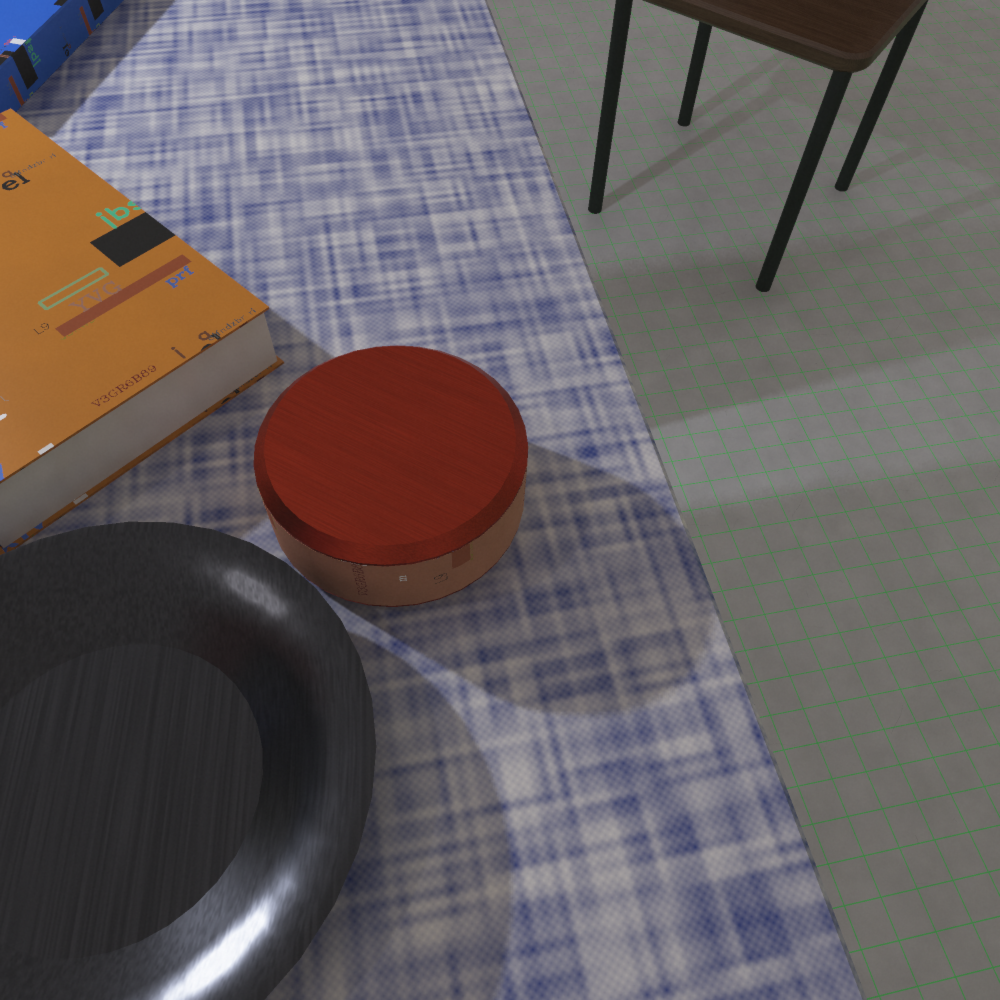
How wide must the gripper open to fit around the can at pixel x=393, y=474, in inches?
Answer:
3.2 inches
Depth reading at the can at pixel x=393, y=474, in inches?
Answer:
10.0 inches
